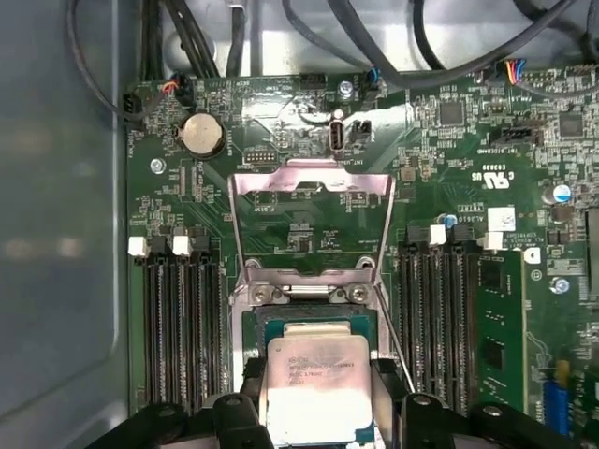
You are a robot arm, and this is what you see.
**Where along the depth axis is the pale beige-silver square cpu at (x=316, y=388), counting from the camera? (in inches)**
6.0 in

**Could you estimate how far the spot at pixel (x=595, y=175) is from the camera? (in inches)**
7.0 in

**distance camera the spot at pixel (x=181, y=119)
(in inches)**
7.3 in

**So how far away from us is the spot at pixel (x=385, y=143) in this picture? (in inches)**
7.2 in

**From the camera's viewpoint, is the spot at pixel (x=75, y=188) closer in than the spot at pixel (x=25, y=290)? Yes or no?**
no

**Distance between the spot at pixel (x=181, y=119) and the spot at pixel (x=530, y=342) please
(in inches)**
8.0 in

